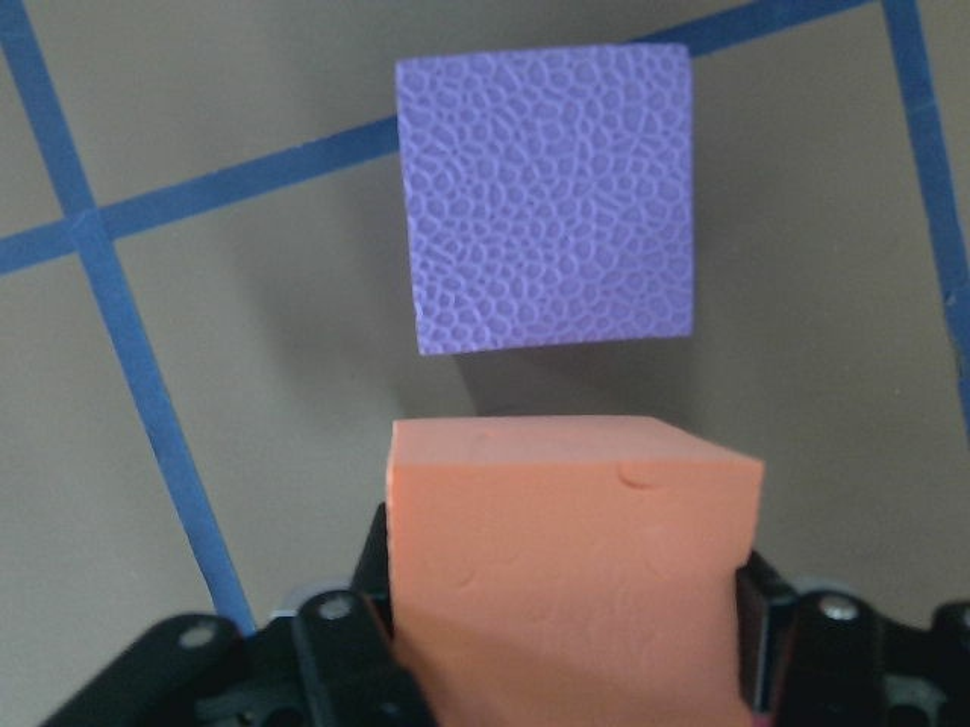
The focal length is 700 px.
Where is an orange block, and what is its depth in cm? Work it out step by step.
Pixel: (567, 549)
Endpoints: (391, 571), (734, 571)
Size in the image = 734 - 391 = 343 px
Real size ≈ 5.9 cm
Distance from the camera = focal length * real size / size in the image = 700 * 5.9 / 343 = 12.0 cm
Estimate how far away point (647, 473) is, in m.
0.117
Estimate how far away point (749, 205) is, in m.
0.204
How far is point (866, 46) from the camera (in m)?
0.200
